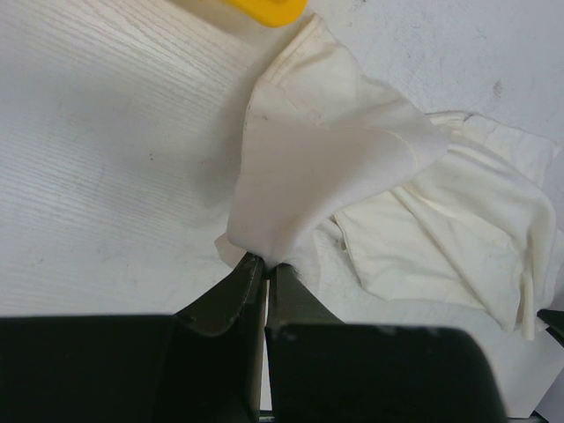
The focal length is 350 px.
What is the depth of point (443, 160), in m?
0.340
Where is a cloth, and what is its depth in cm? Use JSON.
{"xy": [463, 235], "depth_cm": 40.5}
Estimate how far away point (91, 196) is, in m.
0.249
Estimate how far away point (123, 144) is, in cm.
24.5
